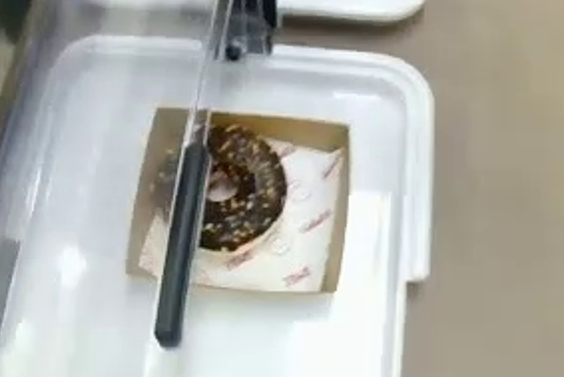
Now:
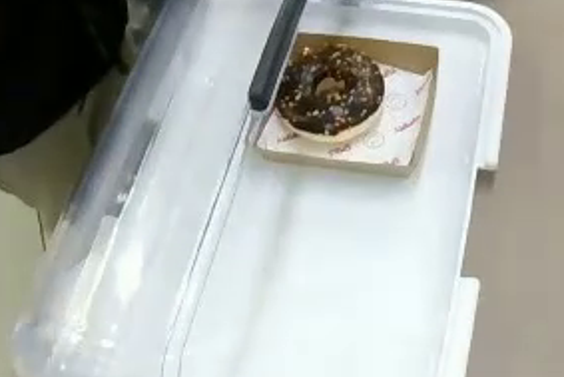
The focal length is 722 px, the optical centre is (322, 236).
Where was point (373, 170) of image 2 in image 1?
[283, 293]
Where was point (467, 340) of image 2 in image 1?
out of view
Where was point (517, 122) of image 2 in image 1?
[442, 208]
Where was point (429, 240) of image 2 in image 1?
[356, 375]
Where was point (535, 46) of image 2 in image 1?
[456, 103]
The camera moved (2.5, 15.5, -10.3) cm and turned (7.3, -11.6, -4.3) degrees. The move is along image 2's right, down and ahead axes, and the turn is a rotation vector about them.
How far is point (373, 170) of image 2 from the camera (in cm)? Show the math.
Match in image 1: (283, 293)
Lens distortion: small
Corrected for the turn = (283, 293) rotated by (-7.3, 11.6, 4.3) degrees = (423, 391)
Parallax in y = 391 − 170 = 221 px
Pixels from centre = 391 − 236 = 155 px
Depth = (focal length × move down − pixels from centre × move ahead) / parallax = (722 × 15.5 − 155 × (-10.3)) / 221 = (11191 − (-1596.5)) / 221 = 12787.5 / 221 = 57.9 cm
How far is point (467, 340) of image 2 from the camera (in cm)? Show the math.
Match in image 1: out of view, so can't triangulate
Estimated depth ≈ 49.9 cm
